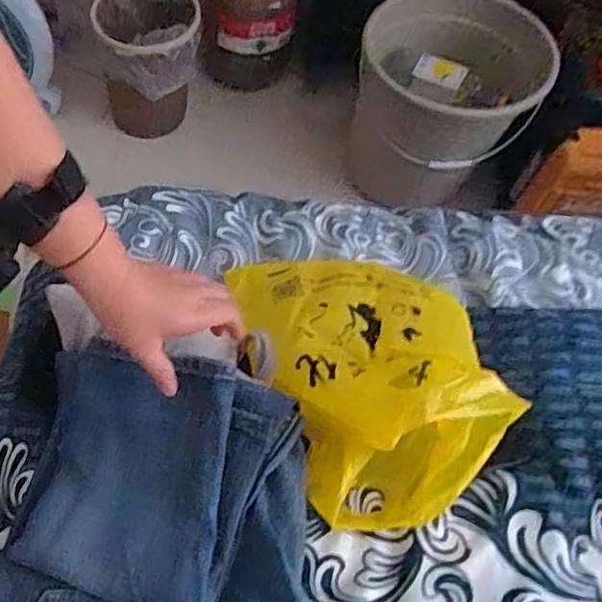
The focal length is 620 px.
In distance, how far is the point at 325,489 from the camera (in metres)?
0.56

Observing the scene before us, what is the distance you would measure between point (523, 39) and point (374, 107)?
12.27 inches

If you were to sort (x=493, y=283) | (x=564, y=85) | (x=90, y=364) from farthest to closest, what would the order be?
(x=564, y=85), (x=493, y=283), (x=90, y=364)

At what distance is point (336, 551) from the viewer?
1.802ft

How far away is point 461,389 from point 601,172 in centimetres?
109.1

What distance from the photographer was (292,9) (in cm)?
163.9

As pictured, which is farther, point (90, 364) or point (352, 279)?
point (352, 279)

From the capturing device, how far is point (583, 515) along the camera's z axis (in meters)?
0.62

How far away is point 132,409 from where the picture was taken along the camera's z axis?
20.76 inches

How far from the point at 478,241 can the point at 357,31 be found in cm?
100.2

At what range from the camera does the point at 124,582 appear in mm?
481

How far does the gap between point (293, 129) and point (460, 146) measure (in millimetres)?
475

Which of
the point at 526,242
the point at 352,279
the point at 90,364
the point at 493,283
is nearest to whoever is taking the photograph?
the point at 90,364

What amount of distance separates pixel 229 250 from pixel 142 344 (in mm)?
289

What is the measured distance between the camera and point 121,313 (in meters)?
0.43

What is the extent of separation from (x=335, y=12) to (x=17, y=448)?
138.3 centimetres

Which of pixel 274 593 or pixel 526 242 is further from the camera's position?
pixel 526 242

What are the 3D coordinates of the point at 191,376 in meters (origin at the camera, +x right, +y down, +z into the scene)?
(-0.098, 0.067, 0.527)

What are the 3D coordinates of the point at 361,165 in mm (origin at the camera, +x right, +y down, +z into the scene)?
(122, -332, 1723)

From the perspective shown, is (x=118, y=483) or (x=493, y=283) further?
(x=493, y=283)

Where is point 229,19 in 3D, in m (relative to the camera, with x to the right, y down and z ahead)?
(-0.206, -0.696, 1.656)

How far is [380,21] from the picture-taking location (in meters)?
1.60

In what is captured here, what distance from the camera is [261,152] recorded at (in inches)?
69.38
